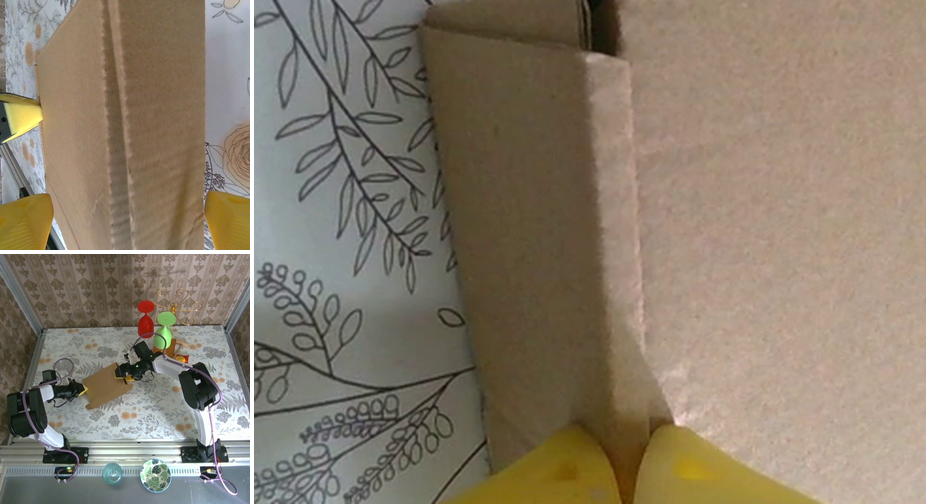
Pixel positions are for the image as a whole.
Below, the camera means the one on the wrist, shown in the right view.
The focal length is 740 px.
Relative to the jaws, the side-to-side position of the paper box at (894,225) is 0.041 m to the right.
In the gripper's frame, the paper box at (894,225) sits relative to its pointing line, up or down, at 0.019 m up.
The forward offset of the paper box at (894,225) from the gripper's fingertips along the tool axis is 0.033 m.
